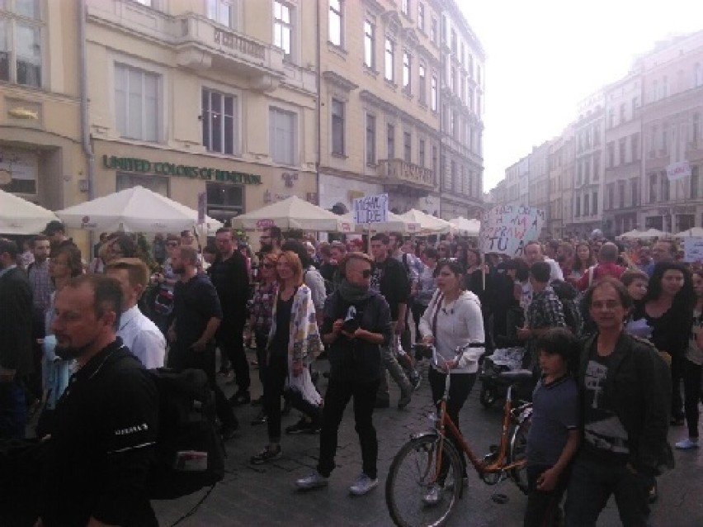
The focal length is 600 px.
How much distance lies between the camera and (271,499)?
4469 millimetres

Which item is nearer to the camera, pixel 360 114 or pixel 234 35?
pixel 234 35

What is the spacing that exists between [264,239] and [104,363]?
6.32 metres

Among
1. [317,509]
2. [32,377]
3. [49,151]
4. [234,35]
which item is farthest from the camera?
[234,35]

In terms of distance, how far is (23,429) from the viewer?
17.2ft

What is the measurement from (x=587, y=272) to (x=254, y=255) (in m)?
9.86

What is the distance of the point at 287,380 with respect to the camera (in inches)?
209

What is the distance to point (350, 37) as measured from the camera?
25.8 m

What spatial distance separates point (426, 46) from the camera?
36.0 meters

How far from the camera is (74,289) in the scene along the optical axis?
2.28m

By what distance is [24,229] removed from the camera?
8969 mm

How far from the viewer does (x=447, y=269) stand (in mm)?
4648

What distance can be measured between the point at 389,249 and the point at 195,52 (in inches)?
438

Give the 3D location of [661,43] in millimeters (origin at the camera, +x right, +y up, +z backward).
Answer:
(28457, 20196, -55219)

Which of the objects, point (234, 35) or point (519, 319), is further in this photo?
point (234, 35)

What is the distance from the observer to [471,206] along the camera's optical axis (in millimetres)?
48750

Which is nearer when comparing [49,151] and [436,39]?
[49,151]

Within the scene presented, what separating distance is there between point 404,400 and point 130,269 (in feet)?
13.6

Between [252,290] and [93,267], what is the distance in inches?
114

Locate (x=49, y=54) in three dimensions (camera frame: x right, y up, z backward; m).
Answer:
(-7.14, 4.94, -14.20)

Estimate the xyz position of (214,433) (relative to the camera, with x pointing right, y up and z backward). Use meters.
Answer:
(-0.54, -0.67, -2.36)

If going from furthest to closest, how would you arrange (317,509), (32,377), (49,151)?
(49,151), (32,377), (317,509)

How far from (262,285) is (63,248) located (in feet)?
7.31
